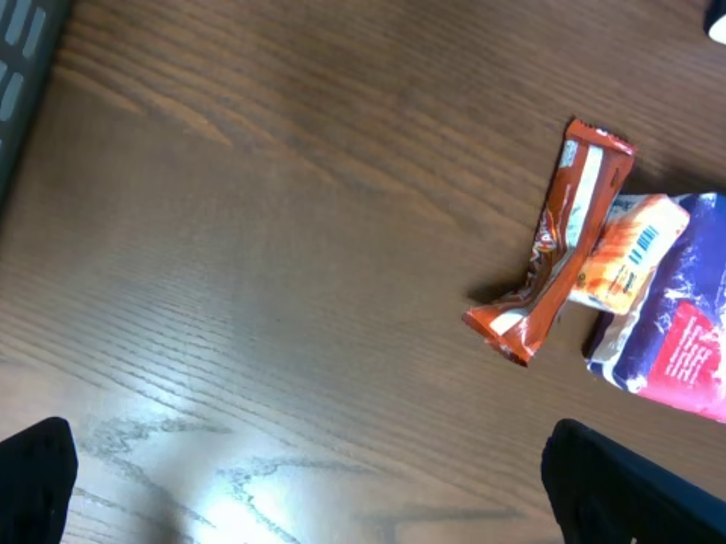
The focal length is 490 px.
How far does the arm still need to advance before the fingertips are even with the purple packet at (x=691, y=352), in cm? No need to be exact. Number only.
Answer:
18
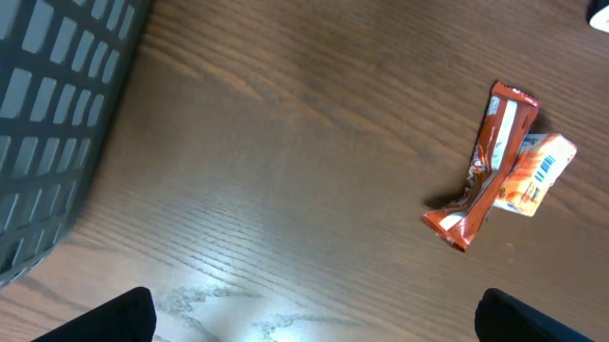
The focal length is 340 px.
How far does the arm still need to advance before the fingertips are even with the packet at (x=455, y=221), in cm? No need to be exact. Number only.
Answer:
20
